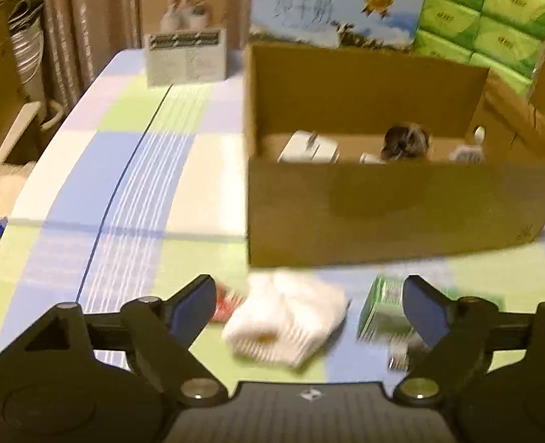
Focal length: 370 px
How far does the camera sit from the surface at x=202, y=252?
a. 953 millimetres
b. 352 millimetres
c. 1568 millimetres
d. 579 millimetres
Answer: b
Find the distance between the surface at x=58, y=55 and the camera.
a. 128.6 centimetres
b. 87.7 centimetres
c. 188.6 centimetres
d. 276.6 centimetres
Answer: a
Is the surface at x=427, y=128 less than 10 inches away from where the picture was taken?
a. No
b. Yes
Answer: a
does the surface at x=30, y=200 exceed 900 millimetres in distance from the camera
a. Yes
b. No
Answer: b
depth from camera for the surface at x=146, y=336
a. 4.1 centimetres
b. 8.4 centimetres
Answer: b
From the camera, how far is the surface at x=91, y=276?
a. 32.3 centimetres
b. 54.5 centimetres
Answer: a
